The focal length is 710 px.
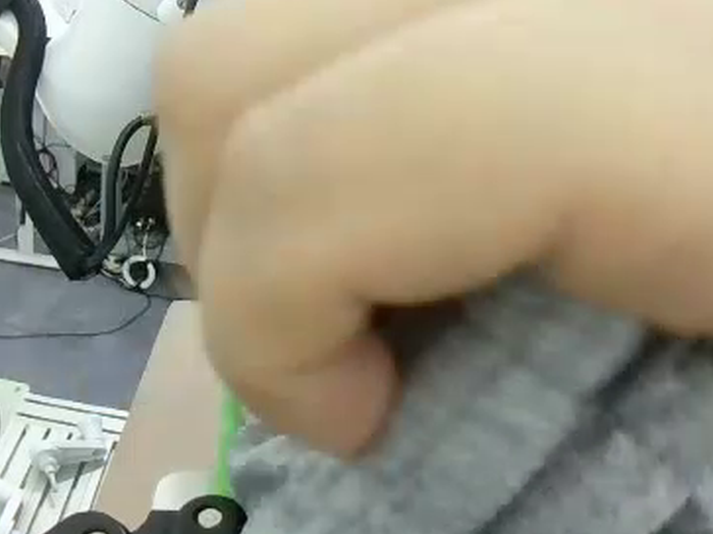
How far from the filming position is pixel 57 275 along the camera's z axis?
8.225 feet

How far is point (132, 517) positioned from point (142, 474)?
0.056 meters

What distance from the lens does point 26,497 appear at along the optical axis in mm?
715

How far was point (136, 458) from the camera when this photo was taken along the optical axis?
24.78 inches

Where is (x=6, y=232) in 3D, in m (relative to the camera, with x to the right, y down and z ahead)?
(-1.441, -0.134, 2.697)

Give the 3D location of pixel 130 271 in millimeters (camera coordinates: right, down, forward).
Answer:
(-832, 22, 2542)

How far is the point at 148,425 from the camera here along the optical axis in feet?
2.218

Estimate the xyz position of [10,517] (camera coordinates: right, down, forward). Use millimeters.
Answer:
(-362, 274, 667)

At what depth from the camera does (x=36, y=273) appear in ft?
8.137

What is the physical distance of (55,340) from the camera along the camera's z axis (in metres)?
2.166

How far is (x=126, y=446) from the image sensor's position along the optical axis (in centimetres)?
63.8

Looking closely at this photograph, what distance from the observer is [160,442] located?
0.656m

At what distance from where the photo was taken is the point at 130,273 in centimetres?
254.4
